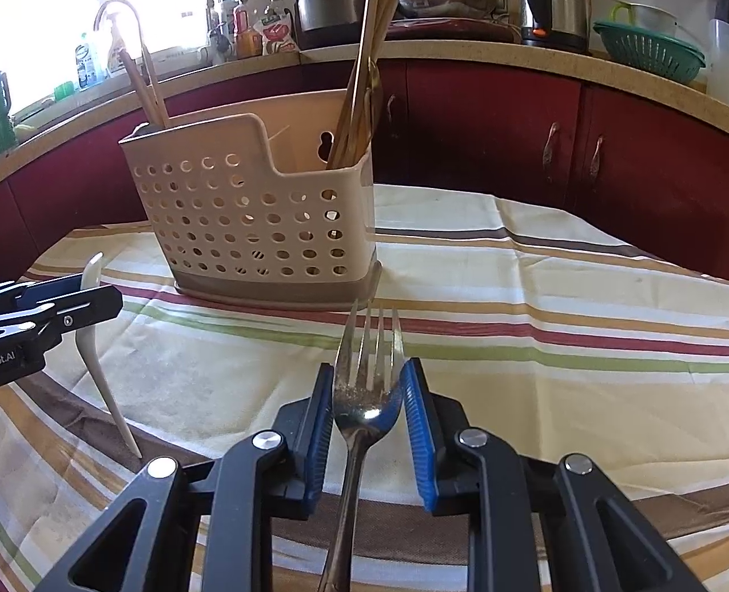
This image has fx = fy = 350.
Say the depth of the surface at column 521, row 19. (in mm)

The depth is 497mm.

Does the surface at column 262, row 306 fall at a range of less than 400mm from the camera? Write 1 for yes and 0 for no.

1

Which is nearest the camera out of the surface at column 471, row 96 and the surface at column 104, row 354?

The surface at column 104, row 354.

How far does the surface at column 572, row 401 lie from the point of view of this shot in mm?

174mm, roughly.

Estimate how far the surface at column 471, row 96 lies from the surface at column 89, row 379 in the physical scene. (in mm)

About 657mm, straight-line.

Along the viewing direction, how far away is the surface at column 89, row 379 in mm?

209mm, roughly.

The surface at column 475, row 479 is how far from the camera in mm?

69mm.

